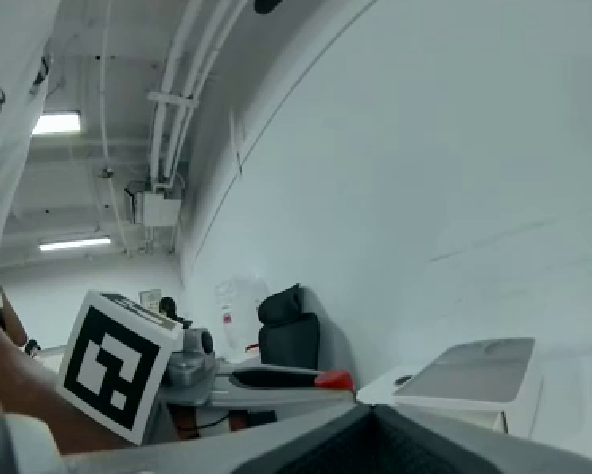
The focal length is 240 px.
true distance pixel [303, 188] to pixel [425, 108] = 648 mm
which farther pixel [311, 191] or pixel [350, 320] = pixel [311, 191]
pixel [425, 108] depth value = 626 mm
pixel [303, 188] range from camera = 1156 mm
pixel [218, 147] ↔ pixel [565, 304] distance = 2648 mm
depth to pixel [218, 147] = 2371 mm
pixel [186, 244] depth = 3957 mm
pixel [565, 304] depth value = 283 mm
